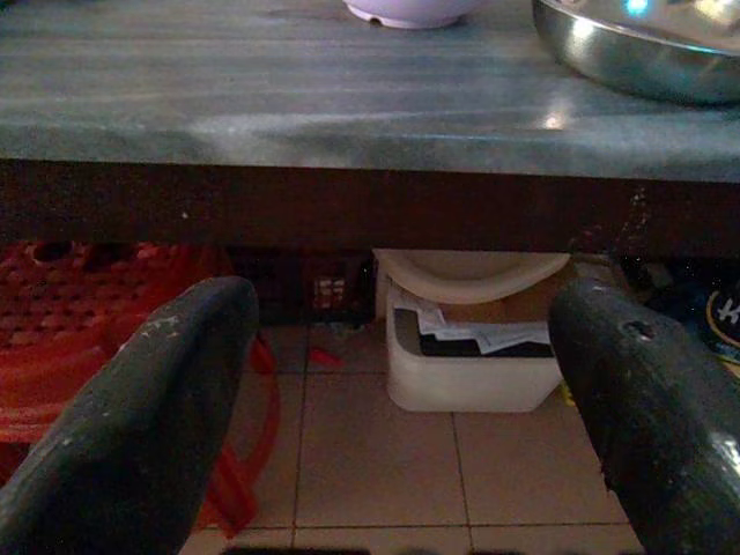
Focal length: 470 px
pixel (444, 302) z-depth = 710 millimetres
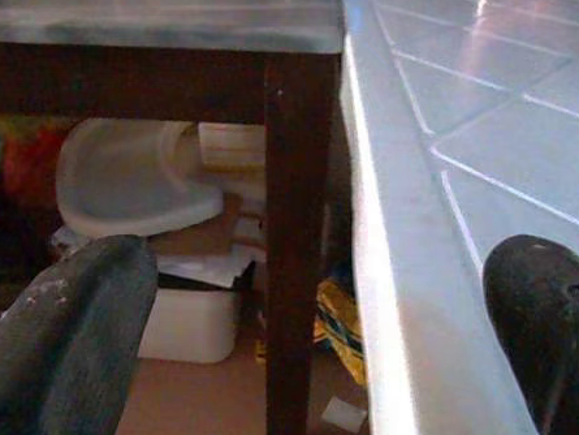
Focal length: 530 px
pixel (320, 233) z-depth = 549 millimetres
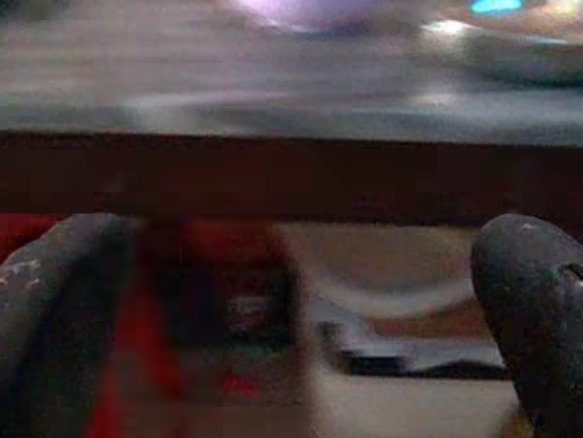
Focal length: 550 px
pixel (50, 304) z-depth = 67 millimetres
